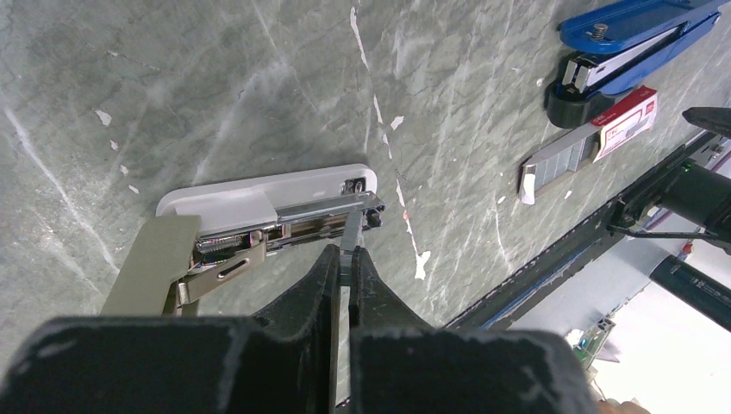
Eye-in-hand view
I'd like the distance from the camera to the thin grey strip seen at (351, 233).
It's roughly 0.151 m from the lens.

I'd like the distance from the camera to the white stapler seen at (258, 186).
It's roughly 0.164 m from the lens.

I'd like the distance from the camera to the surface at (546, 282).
It's roughly 0.458 m from the lens.

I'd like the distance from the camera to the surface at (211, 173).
It's roughly 0.160 m from the lens.

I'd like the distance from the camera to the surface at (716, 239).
It's roughly 0.418 m from the lens.

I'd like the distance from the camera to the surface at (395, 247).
It's roughly 0.261 m from the lens.

